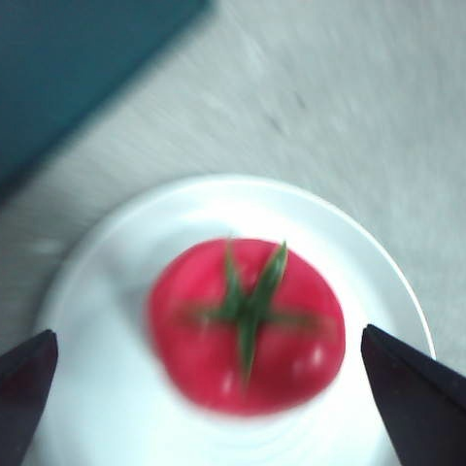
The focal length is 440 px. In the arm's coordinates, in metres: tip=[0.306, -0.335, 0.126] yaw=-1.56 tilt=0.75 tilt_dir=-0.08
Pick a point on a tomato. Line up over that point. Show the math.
Tomato: at (249, 326)
Spot straight below the gripper: (204, 358)
Offset right in the picture: about 0.016 m
Offset up in the picture: about 0.011 m
Picture right, in the arm's axes = (cos(yaw), sin(yaw)) = (cos(-1.56), sin(-1.56)) = (0.011, -1.000)
Picture up, in the arm's axes = (-sin(yaw), cos(yaw)) = (1.000, 0.011)
Move = offset right * picture right + offset up * picture up = 0.016 * (0.011, -1.000) + 0.011 * (1.000, 0.011) = (0.011, -0.016) m
New position = tip + move = (0.306, -0.335) + (0.011, -0.016) = (0.317, -0.351) m
Length of the move = sqrt(0.011^2 + (-0.016)^2) = 0.019 m
Lined up to begin with (within 0.02 m)? 0.019 < 0.02, so yes
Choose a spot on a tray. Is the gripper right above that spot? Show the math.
Tray: at (1, 108)
Spot straight below the gripper: (204, 358)
Offset right in the picture: about -0.108 m
Offset up in the picture: about 0.136 m
Picture right, in the arm's axes = (cos(yaw), sin(yaw)) = (cos(-1.56), sin(-1.56)) = (0.011, -1.000)
Picture up, in the arm's axes = (-sin(yaw), cos(yaw)) = (1.000, 0.011)
Move = offset right * picture right + offset up * picture up = -0.108 * (0.011, -1.000) + 0.136 * (1.000, 0.011) = (0.135, 0.109) m
New position = tip + move = (0.306, -0.335) + (0.135, 0.109) = (0.441, -0.226) m
Length of the move = sqrt(0.135^2 + 0.109^2) = 0.174 m
Lined up (within 0.02 m)? 0.174 >= 0.02, so no
